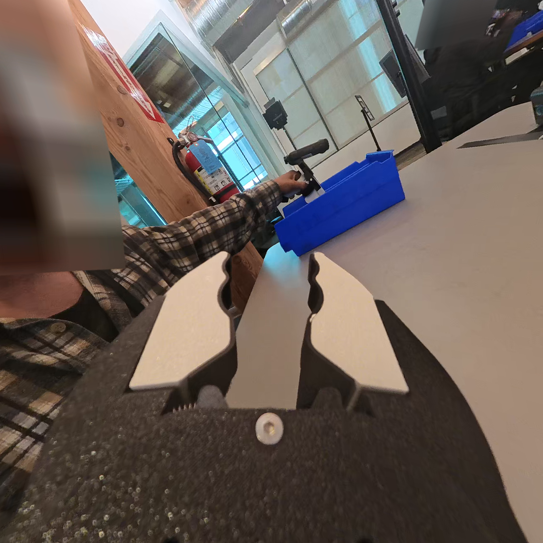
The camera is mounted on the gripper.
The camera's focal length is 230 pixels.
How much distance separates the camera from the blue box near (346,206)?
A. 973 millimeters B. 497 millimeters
B
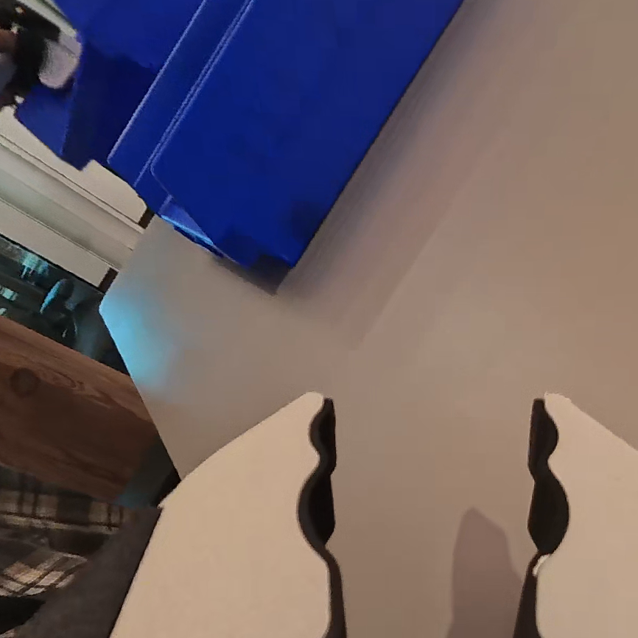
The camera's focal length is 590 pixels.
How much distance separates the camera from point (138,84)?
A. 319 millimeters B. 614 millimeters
B
